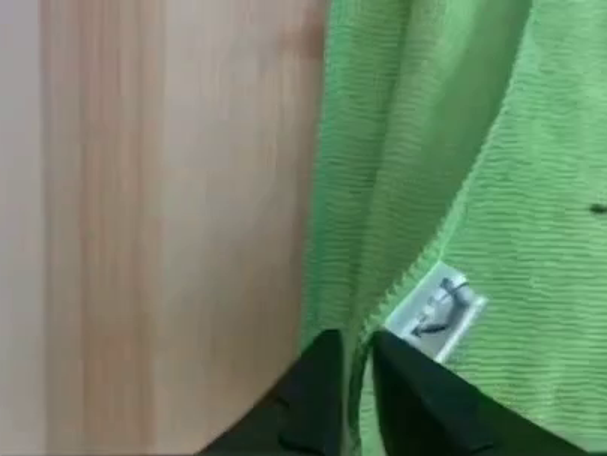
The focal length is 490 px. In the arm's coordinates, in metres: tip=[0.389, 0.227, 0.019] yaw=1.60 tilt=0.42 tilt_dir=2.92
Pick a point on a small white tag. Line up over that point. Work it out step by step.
Small white tag: at (433, 317)
Going straight down, the gripper lands at: (353, 343)
Offset right in the picture: about 0.022 m
Offset up in the picture: about 0.007 m
Picture right, in the arm's axes = (cos(yaw), sin(yaw)) = (cos(1.60), sin(1.60)) = (-0.029, 1.000)
Picture up, in the arm's axes = (-sin(yaw), cos(yaw)) = (-1.000, -0.029)
Move = offset right * picture right + offset up * picture up = 0.022 * (-0.029, 1.000) + 0.007 * (-1.000, -0.029) = (-0.008, 0.022) m
New position = tip + move = (0.389, 0.227) + (-0.008, 0.022) = (0.381, 0.249) m
Length of the move = sqrt((-0.008)^2 + 0.022^2) = 0.023 m
Lined up to begin with (within 0.02 m)? 0.023 >= 0.02, so no
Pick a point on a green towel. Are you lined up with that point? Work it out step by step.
Green towel: at (562, 135)
Going straight down, the gripper lands at: (353, 343)
Offset right in the picture: about 0.063 m
Offset up in the picture: about 0.060 m
Picture right, in the arm's axes = (cos(yaw), sin(yaw)) = (cos(1.60), sin(1.60)) = (-0.029, 1.000)
Picture up, in the arm's axes = (-sin(yaw), cos(yaw)) = (-1.000, -0.029)
Move = offset right * picture right + offset up * picture up = 0.063 * (-0.029, 1.000) + 0.060 * (-1.000, -0.029) = (-0.062, 0.061) m
New position = tip + move = (0.389, 0.227) + (-0.062, 0.061) = (0.327, 0.288) m
Length of the move = sqrt((-0.062)^2 + 0.061^2) = 0.087 m
Lined up (within 0.02 m)? 0.087 >= 0.02, so no
